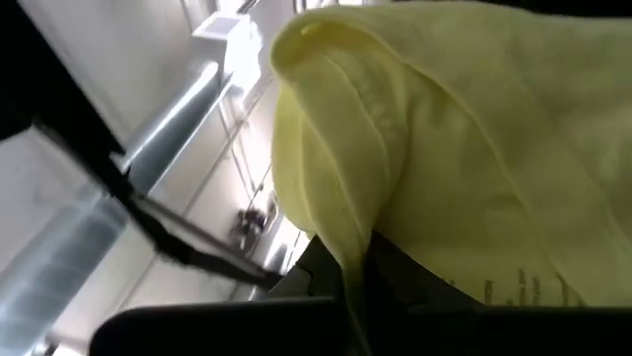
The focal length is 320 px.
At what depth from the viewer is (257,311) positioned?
0.036 metres

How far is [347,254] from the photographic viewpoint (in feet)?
0.268

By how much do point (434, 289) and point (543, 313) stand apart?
1.17 inches

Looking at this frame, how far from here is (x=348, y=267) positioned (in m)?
0.079

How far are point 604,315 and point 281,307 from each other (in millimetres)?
36

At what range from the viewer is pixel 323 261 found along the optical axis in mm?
77

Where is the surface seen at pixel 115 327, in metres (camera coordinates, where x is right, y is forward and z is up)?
(-0.023, 0.036, -0.017)

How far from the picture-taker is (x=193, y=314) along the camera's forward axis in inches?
1.40

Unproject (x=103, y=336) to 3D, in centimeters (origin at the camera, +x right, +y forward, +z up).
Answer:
(-2.5, 3.6, -1.8)

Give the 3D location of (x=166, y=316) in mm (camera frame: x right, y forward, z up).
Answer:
(-17, 36, -15)

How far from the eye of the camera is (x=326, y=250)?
0.084 m

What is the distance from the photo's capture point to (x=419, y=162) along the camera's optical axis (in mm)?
104

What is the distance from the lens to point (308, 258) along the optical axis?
7.9cm

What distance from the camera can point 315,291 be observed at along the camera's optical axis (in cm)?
6.3
